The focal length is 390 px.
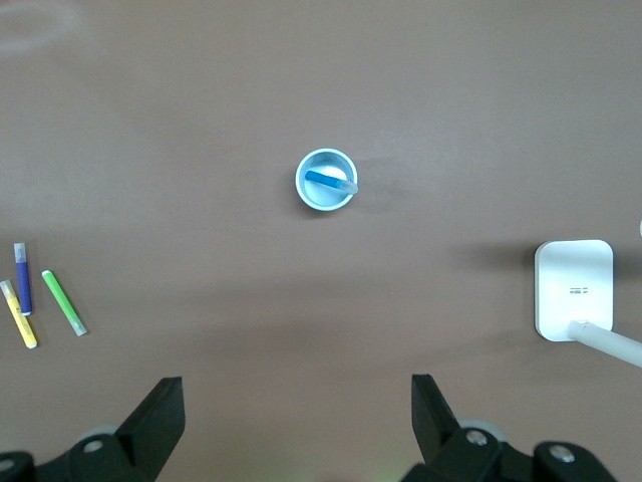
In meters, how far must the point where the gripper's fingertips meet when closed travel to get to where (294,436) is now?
0.615

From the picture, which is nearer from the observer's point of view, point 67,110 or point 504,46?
point 504,46

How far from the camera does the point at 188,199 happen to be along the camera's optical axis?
679mm

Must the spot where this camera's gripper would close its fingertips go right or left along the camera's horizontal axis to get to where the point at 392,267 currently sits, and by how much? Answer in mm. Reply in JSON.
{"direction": "right", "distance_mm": 130}

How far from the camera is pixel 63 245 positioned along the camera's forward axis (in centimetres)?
69.8

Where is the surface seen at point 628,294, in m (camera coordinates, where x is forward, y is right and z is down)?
(0.650, 0.516, 0.088)

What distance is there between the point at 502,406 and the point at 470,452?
68.3cm

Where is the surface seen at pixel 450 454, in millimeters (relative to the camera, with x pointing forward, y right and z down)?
(98, 33, 54)

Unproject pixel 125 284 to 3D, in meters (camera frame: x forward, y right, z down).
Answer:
(0.698, -0.357, 0.076)

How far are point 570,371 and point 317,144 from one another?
58.5cm

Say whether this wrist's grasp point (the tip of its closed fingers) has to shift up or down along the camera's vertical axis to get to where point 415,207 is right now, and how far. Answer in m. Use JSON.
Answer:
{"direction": "up", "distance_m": 0.119}

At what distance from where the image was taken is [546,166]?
64.1 centimetres

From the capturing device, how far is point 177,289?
2.274 ft

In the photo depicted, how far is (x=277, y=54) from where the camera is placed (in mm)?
651

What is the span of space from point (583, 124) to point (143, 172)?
74.8cm

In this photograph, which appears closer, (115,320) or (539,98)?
(539,98)

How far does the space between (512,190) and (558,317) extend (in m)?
0.227

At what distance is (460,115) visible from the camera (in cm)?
64.3

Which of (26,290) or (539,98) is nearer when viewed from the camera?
(539,98)

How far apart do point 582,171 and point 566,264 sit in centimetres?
15.7

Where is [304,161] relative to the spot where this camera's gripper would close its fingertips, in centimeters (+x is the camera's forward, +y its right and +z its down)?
(40.2, -1.7, -17.8)

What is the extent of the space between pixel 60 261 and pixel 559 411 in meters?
0.928

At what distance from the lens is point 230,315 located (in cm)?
69.1

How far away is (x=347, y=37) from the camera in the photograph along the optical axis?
0.643 meters

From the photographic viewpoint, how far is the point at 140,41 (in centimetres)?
66.2
